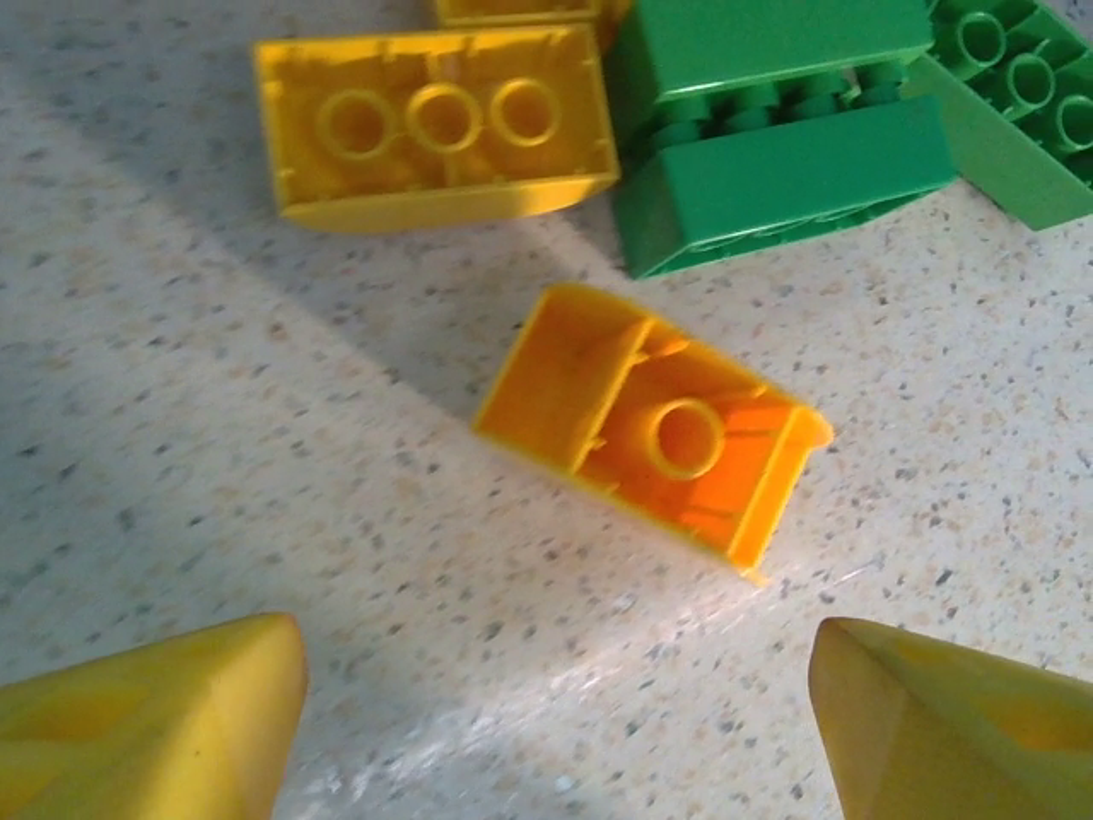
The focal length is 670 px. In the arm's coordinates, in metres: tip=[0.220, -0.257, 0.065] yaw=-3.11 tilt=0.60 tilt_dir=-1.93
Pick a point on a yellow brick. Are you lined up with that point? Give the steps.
Yellow brick: at (436, 128)
Spot straight below the gripper: (496, 584)
Offset right in the image ≈ -0.015 m
Offset up in the image ≈ 0.090 m
Image right, in the arm's axes = (cos(yaw), sin(yaw)) = (cos(-3.11), sin(-3.11)) = (-1.000, -0.032)
Image up, in the arm's axes = (-sin(yaw), cos(yaw)) = (0.032, -1.000)
Move = offset right * image right + offset up * image up = -0.015 * (-1.000, -0.032) + 0.090 * (0.032, -1.000) = (0.018, -0.090) m
Goal = tip + move = (0.220, -0.257) + (0.018, -0.090) = (0.238, -0.347) m
Distance to move = sqrt(0.018^2 + (-0.090)^2) = 0.092 m
Lined up (within 0.02 m)? 0.092 >= 0.02, so no
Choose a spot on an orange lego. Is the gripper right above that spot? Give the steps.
Orange lego: at (649, 427)
Spot straight below the gripper: (496, 584)
Offset right in the image ≈ 0.020 m
Offset up in the image ≈ 0.032 m
Image right, in the arm's axes = (cos(yaw), sin(yaw)) = (cos(-3.11), sin(-3.11)) = (-1.000, -0.032)
Image up, in the arm's axes = (-sin(yaw), cos(yaw)) = (0.032, -1.000)
Move = offset right * image right + offset up * image up = 0.020 * (-1.000, -0.032) + 0.032 * (0.032, -1.000) = (-0.019, -0.033) m
Goal = tip + move = (0.220, -0.257) + (-0.019, -0.033) = (0.201, -0.290) m
Distance to move = sqrt((-0.019)^2 + (-0.033)^2) = 0.038 m
Lined up (within 0.02 m)? 0.038 >= 0.02, so no
